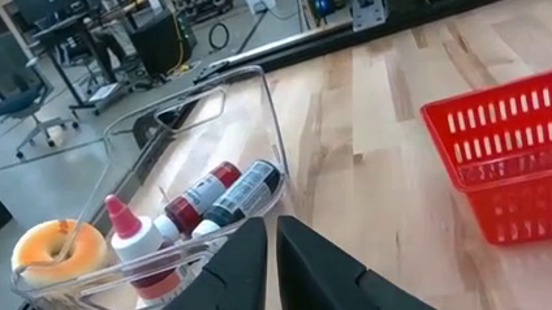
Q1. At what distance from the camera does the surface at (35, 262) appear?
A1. 34.7cm

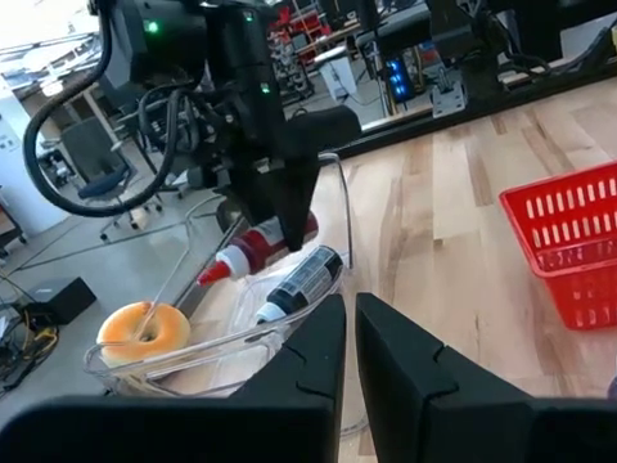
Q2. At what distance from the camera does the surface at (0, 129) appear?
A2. 402.2cm

